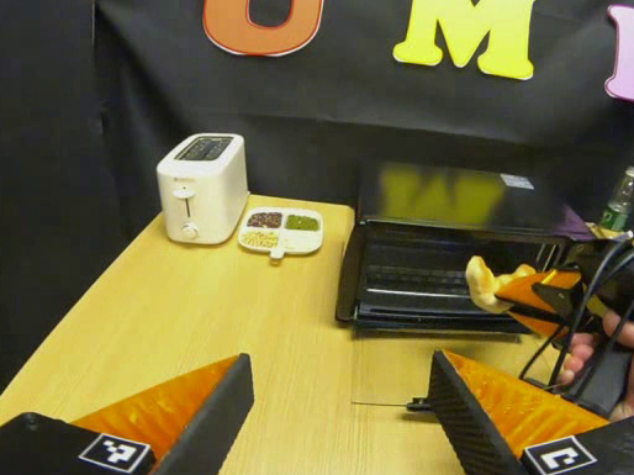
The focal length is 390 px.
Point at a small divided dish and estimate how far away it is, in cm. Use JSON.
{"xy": [283, 231], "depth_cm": 64.3}
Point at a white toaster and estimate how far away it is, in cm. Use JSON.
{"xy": [205, 163], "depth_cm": 56.2}
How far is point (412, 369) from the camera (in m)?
0.42
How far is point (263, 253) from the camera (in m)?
0.61
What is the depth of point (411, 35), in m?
0.74
